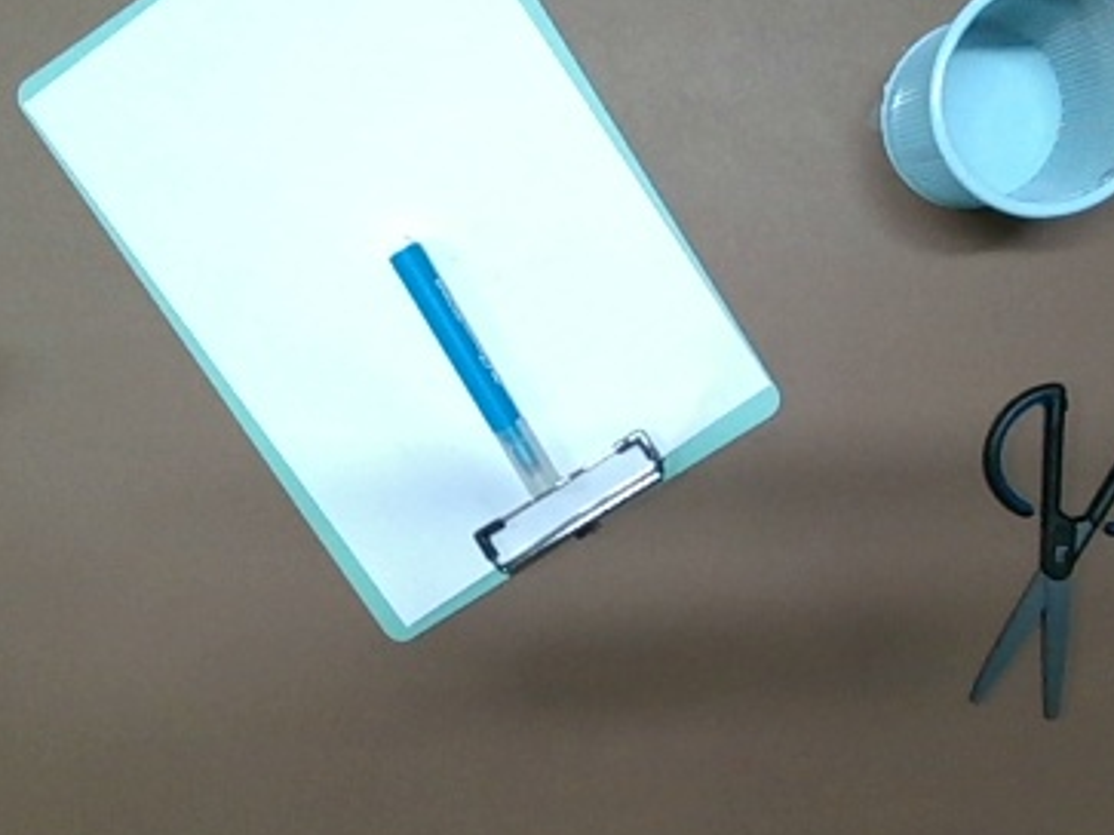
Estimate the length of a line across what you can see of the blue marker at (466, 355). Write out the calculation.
Actual size ≈ 12.8 cm
Opposite edges: (404, 250), (547, 490)
Size in pixels = √((547 - 404)² + (490 - 250)²) = 279 px
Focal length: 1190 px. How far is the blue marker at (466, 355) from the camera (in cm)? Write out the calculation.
Depth = focal length × actual size / size in pixels = 1190 × 12.8 / 279 = 54.6 cm
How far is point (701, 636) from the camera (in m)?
0.581
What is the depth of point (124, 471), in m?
0.567
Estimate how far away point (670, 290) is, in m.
0.547
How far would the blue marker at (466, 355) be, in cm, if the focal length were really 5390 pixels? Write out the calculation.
Depth = focal length × actual size / size in pixels = 5390 × 12.8 / 279 = 247.3 cm
